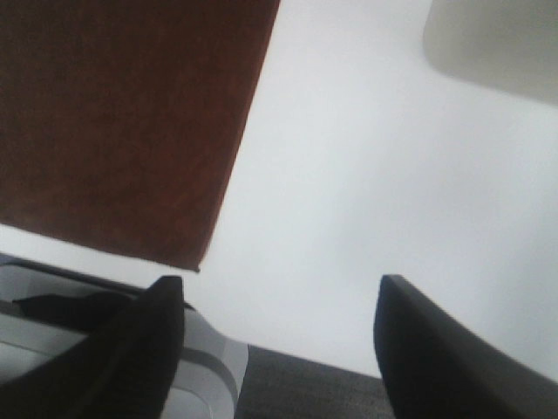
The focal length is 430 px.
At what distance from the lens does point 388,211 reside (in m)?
0.369

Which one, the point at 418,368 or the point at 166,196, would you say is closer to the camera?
the point at 418,368

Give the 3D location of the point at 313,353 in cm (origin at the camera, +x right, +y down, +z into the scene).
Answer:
(2.9, 13.5, 37.3)

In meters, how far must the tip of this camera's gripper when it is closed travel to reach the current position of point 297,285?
0.256

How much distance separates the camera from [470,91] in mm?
363

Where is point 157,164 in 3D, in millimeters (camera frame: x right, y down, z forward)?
(-103, -25, 368)

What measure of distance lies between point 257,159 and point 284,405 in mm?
993

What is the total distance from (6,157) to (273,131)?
0.225 m

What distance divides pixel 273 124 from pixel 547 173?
0.759ft

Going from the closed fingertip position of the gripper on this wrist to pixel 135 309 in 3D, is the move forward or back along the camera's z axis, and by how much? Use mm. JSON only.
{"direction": "back", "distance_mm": 24}

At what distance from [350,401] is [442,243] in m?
0.938

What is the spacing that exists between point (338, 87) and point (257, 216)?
12.8 cm

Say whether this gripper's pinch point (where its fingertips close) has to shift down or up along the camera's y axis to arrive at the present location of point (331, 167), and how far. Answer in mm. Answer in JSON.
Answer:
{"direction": "up", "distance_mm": 54}

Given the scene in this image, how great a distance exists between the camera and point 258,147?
0.368 meters

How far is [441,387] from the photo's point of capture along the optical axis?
8.0 centimetres

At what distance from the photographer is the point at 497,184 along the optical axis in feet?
1.202

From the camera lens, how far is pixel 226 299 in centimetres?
37.2

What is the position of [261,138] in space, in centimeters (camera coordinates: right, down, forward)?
(-1.5, -4.7, 36.7)

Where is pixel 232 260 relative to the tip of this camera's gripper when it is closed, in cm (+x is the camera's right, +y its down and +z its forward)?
(-4.0, 2.5, 25.1)

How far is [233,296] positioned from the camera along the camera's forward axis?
1.220ft

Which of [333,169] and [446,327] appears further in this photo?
[333,169]

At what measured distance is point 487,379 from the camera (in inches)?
2.81

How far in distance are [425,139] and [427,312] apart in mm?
294

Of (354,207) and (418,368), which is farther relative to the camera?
(354,207)

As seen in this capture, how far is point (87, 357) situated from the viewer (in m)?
0.077
